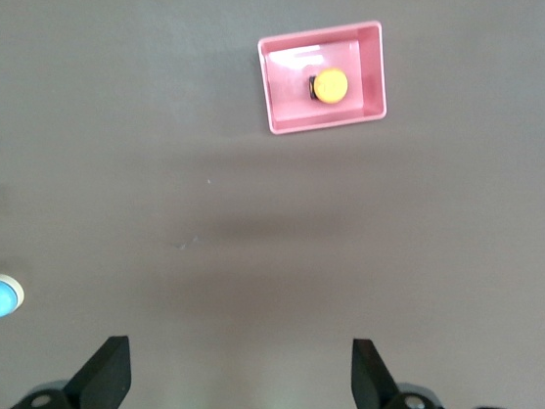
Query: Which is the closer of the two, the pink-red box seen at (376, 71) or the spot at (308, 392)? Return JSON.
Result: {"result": "pink-red box seen at (376, 71)"}
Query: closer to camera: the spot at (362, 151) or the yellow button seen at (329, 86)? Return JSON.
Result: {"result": "yellow button seen at (329, 86)"}
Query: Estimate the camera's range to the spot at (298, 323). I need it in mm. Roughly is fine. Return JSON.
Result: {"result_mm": 624}
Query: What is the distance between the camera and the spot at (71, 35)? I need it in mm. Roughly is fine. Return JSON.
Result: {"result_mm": 487}
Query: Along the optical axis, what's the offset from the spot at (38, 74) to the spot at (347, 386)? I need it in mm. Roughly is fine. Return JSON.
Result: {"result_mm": 166}
